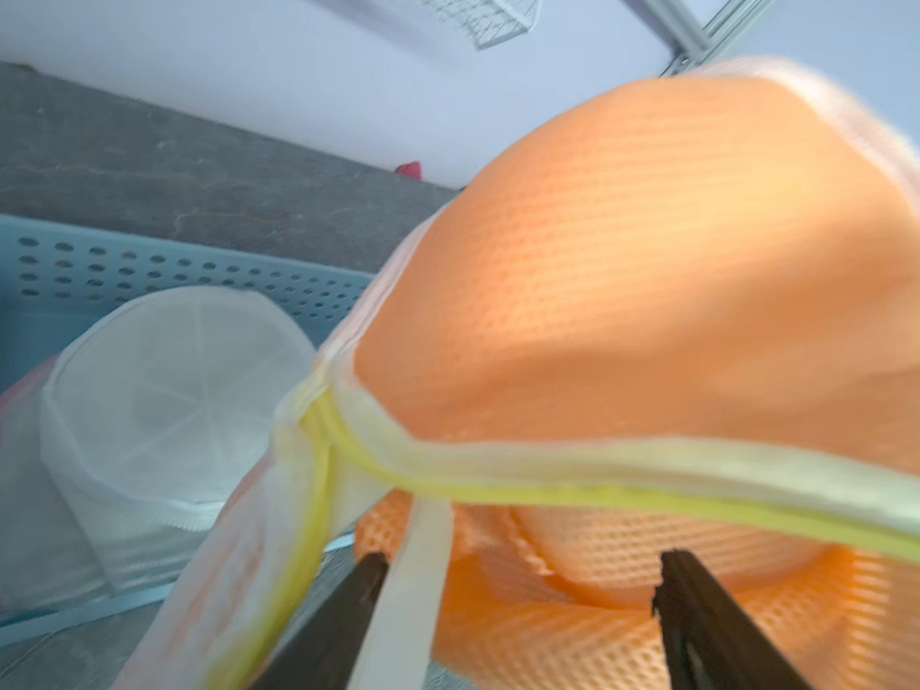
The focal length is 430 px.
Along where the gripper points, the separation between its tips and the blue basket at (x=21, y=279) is 19.6 cm.
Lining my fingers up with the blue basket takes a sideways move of 31.6 cm to the left.
